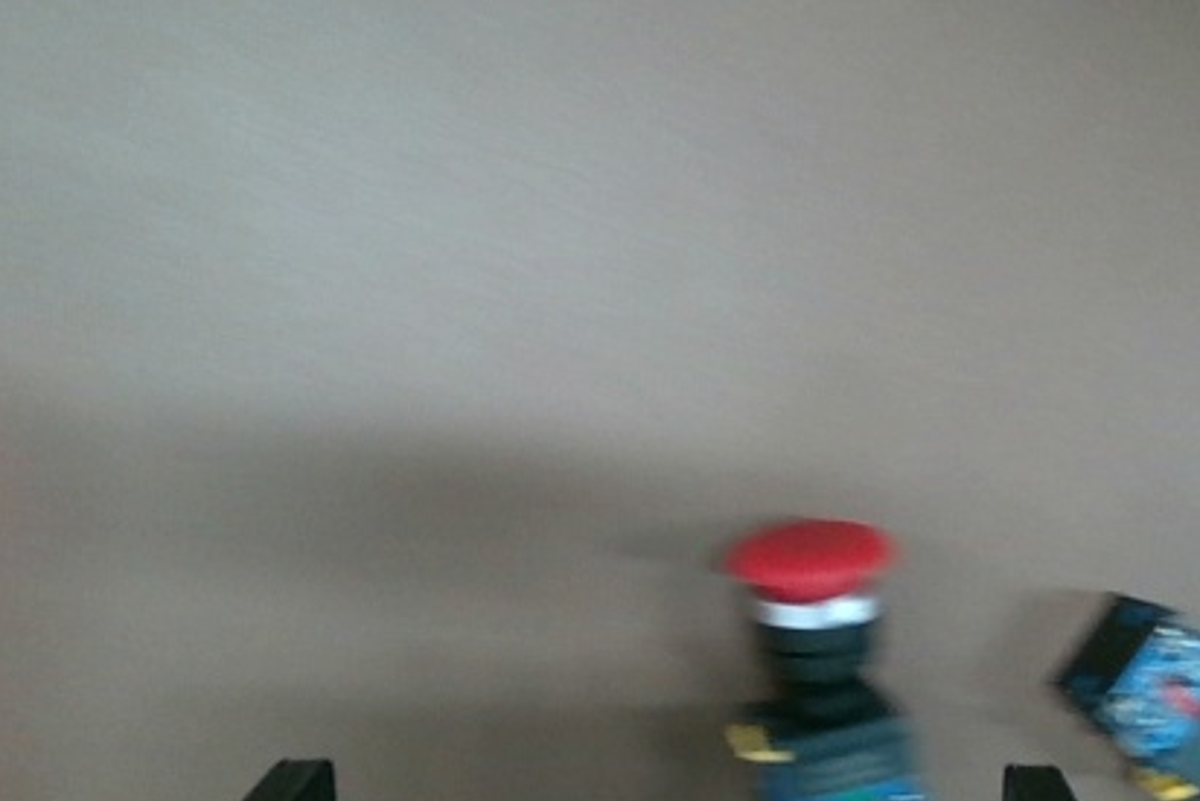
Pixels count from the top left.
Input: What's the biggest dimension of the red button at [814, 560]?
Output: 1.6 in
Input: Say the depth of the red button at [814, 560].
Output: 11.1 in
